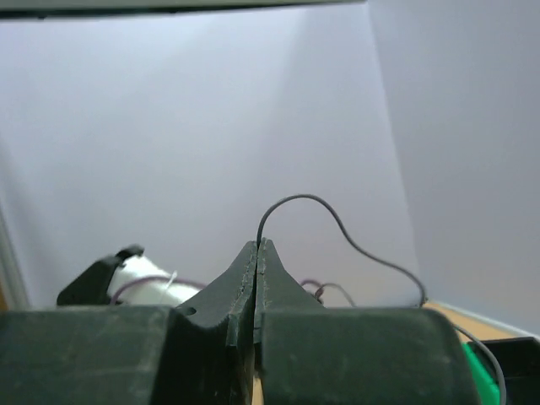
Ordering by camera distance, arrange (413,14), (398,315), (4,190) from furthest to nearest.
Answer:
(413,14) → (4,190) → (398,315)

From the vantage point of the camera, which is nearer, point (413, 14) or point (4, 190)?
point (4, 190)

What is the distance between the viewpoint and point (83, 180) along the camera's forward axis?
0.74 m

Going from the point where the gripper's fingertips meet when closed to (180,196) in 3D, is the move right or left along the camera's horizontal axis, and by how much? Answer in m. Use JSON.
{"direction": "left", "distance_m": 0.215}

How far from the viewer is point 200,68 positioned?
0.83m

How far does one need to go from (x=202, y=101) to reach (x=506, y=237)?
2.581ft

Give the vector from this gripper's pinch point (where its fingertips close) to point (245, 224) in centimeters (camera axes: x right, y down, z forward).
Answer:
(-6.1, 3.0, 71.9)

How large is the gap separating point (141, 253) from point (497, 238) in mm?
782

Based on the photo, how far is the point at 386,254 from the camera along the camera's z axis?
1020mm

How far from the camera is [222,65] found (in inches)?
33.24

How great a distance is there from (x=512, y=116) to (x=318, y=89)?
0.47 metres

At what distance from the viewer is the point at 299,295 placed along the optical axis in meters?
0.09

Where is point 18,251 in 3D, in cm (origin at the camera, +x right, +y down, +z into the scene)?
(-53.8, 10.0, 70.2)

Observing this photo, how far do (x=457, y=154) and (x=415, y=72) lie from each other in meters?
0.24

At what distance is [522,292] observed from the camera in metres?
0.76

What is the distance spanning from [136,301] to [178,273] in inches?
12.91

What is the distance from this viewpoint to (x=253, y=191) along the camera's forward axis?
0.87 metres

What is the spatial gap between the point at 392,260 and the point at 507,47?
618mm

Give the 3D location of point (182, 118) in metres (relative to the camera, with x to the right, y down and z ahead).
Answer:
(-0.217, -0.211, 0.813)

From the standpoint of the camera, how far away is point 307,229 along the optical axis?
928mm

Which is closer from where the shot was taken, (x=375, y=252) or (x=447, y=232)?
(x=447, y=232)

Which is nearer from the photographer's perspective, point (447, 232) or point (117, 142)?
point (117, 142)

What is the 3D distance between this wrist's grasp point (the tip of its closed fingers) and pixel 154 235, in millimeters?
701

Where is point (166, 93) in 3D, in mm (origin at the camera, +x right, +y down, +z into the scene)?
(-253, -269, 800)

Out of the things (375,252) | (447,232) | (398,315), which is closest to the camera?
(398,315)

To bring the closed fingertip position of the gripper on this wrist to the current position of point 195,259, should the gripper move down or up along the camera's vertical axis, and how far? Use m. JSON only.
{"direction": "down", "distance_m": 0.116}

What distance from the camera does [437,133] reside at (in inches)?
33.69
